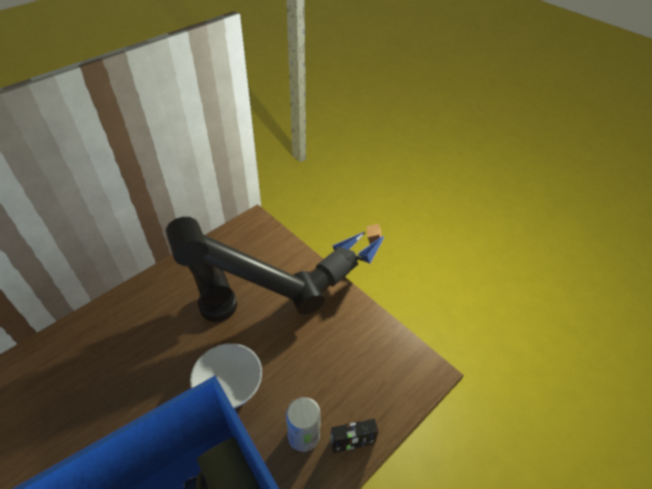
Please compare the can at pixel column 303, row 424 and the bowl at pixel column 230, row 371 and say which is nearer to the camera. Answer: can
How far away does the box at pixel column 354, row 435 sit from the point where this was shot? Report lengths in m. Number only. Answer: 0.914
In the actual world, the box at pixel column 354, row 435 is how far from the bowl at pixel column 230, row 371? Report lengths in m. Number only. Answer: 0.325
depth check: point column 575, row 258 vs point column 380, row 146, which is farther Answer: point column 380, row 146
